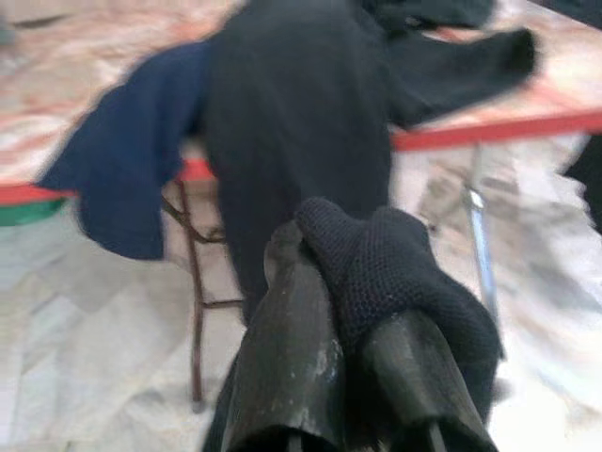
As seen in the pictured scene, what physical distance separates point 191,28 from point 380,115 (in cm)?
41.1

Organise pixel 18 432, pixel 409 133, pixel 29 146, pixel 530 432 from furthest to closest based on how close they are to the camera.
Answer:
pixel 18 432 → pixel 530 432 → pixel 29 146 → pixel 409 133

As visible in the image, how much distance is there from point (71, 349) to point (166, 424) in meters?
0.40

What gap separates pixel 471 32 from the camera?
34.7 cm

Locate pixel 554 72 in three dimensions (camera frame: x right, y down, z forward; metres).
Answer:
(0.182, -0.110, 0.276)

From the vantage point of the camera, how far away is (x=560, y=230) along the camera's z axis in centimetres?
106.6

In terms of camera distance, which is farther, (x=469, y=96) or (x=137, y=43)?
(x=137, y=43)

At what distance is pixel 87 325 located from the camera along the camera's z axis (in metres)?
1.08

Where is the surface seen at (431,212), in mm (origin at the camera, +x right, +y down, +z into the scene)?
(401, -34, 1201)

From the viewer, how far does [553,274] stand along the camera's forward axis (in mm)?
971

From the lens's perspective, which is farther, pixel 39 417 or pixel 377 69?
pixel 39 417

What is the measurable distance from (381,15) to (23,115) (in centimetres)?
37.3

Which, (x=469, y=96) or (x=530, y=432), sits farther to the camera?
(x=530, y=432)

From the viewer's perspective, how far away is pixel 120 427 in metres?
0.85

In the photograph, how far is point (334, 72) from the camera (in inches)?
9.48

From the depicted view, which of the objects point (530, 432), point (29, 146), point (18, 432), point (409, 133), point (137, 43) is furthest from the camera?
point (18, 432)

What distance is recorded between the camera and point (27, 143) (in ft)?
1.09

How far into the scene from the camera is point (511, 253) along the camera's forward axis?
1.04 metres

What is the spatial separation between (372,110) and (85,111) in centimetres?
27.7

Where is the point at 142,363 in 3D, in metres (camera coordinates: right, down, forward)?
(-0.420, 0.362, 0.962)

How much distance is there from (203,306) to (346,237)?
86.9cm

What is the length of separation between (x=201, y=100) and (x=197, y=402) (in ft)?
2.58

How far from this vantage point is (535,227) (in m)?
1.09
